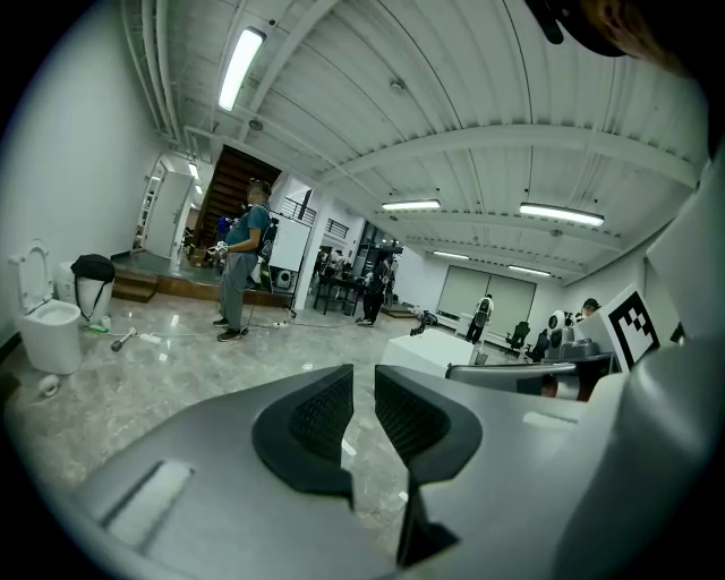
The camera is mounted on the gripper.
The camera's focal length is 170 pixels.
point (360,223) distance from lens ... 18.7 ft.
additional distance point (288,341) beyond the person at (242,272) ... 1.6 ft.
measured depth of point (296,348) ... 6.3 ft.
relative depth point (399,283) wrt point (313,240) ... 8.5 ft.
